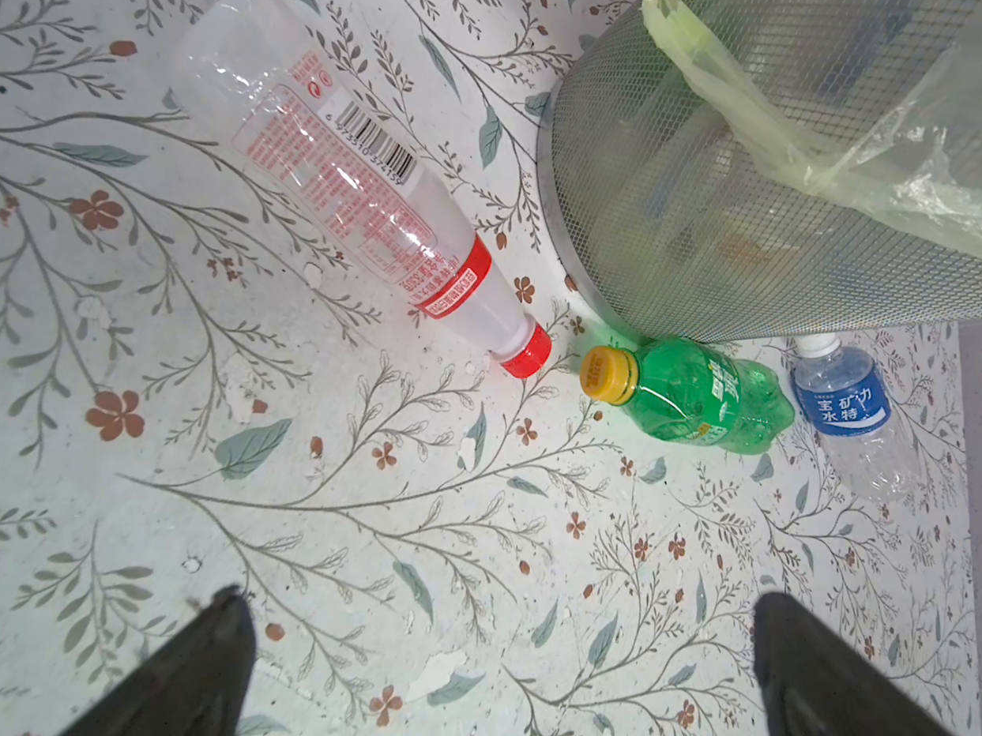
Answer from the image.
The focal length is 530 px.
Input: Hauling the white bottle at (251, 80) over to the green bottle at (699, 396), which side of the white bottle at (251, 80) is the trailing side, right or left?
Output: Left
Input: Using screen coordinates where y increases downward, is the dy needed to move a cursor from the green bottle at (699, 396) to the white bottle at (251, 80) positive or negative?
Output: Negative
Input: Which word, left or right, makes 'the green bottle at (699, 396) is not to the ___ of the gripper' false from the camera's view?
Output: Right
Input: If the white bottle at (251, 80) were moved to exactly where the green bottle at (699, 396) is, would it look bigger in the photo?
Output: No
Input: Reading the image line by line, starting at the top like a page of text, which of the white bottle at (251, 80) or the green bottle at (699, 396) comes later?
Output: The green bottle
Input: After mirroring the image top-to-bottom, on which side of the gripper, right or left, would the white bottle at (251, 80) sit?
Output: Left
